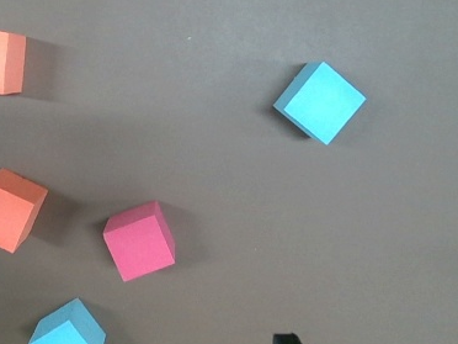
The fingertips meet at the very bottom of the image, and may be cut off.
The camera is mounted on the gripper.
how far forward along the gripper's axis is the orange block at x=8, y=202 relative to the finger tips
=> Looks like 33.9 cm.
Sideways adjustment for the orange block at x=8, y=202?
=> Probably 15.2 cm to the left.
